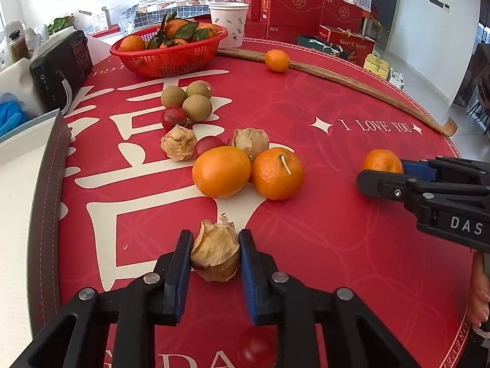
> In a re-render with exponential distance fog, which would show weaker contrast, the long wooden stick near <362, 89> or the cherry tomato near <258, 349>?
The long wooden stick
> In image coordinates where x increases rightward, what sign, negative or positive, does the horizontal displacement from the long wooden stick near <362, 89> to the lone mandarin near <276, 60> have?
Negative
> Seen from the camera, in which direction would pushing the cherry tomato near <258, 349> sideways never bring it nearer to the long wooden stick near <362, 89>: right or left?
Left
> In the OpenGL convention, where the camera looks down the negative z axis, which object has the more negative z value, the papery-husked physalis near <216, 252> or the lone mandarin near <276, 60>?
The lone mandarin
